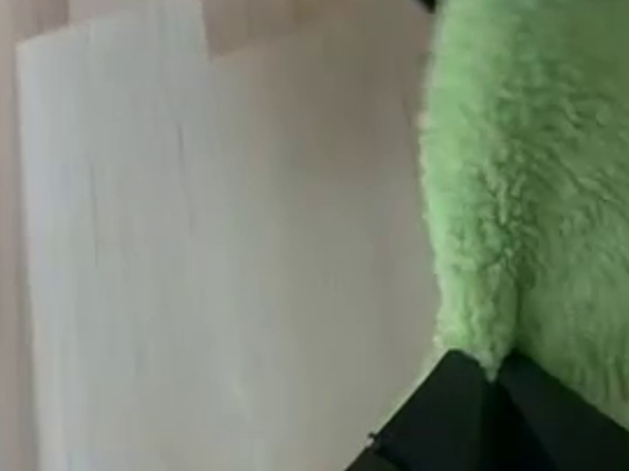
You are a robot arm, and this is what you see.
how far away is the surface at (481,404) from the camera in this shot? 8.4 centimeters
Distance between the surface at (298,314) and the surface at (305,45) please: 5.0 centimeters
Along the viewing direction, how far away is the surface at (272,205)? 13.6 centimeters
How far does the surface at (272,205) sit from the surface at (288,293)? 1.6 centimeters
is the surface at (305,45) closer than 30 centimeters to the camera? yes
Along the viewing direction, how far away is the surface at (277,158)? 13.8 centimeters
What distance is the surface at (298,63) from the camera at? 14.1 centimeters
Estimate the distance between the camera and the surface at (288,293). 13.1 centimeters
